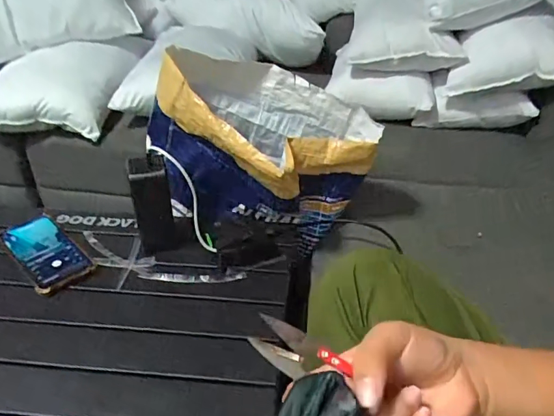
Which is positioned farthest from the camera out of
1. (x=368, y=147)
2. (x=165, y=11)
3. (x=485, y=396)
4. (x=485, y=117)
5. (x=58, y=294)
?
(x=165, y=11)

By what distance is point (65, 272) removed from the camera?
0.611 m

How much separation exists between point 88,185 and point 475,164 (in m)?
0.933

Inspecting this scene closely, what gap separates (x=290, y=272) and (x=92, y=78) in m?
0.727

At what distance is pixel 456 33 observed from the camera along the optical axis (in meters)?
0.979

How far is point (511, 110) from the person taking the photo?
1051 millimetres

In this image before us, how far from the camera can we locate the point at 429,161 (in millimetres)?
1147

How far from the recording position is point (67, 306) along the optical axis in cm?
57.0

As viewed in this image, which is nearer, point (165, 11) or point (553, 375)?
point (553, 375)

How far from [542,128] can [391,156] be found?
0.323m

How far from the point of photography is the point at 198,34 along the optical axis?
1184 millimetres

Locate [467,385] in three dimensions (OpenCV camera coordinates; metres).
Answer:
(0.116, 0.109, 0.284)

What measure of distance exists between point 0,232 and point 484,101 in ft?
3.194

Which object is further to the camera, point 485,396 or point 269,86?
point 269,86

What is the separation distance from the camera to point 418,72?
1050mm

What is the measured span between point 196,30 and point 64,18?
0.310 meters

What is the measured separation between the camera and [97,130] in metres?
0.998

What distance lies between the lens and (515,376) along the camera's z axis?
30.5cm

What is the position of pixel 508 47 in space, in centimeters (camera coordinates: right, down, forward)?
(50.8, -35.4, 102.7)

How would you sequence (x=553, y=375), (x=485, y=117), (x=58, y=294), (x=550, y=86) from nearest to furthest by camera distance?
(x=553, y=375)
(x=58, y=294)
(x=550, y=86)
(x=485, y=117)

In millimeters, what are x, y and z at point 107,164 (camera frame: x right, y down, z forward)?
(-383, -98, 1053)

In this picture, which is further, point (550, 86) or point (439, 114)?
point (439, 114)

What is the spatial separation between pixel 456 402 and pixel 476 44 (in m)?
0.924
